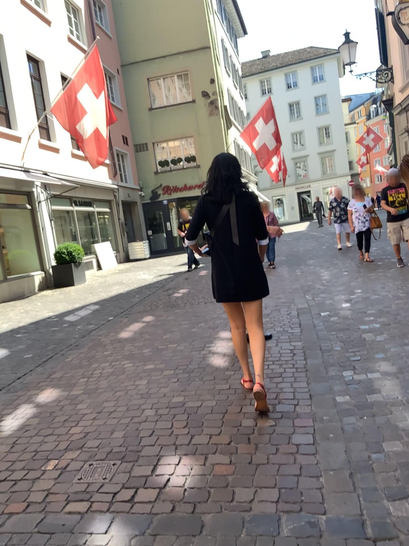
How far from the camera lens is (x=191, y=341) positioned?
16.4 ft

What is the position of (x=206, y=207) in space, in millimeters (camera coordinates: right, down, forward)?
(9, -441, 3123)

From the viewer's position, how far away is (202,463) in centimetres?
244

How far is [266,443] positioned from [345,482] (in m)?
0.52

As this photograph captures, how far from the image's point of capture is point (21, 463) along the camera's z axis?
8.85ft

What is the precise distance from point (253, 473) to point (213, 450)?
13.0 inches

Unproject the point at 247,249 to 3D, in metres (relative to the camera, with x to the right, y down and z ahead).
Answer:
(0.28, -0.15, 3.05)

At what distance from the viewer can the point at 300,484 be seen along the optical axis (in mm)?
2178

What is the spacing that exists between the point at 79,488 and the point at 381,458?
60.9 inches

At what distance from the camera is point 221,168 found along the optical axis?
3002 mm

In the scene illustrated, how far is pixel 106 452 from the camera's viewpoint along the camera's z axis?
269 centimetres

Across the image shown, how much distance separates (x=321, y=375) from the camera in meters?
3.54

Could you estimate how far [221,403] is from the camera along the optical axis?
320cm

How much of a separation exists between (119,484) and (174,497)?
0.34 m

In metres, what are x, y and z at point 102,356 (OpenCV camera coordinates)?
(-1.09, 0.89, 4.82)

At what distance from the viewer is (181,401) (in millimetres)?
3320
